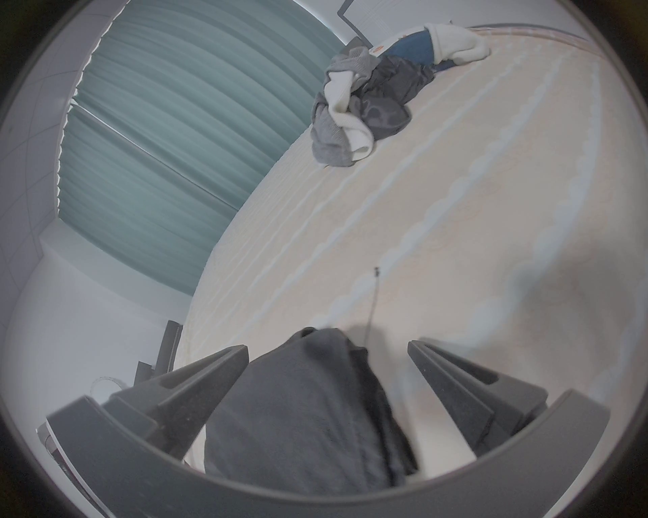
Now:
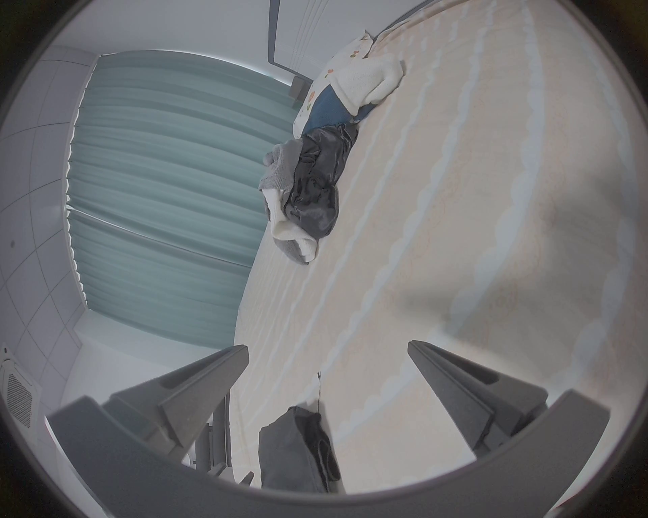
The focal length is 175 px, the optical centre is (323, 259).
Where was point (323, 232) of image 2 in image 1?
[388, 131]
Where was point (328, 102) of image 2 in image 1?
[417, 41]
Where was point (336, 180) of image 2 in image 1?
[406, 101]
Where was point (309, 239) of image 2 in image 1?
[368, 134]
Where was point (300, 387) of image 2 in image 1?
[319, 303]
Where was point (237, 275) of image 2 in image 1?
[223, 216]
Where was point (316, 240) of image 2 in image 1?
[374, 139]
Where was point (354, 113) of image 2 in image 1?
[436, 62]
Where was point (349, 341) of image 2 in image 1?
[450, 208]
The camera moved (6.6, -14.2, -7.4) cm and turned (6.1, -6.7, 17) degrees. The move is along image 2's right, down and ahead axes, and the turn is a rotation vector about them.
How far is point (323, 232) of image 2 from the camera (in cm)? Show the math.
In image 1: (388, 131)
Lens distortion: too large to triangulate
Estimated depth ~ 29.5 cm
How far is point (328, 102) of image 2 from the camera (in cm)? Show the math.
In image 1: (417, 41)
Lens distortion: too large to triangulate
Estimated depth ~ 26.0 cm
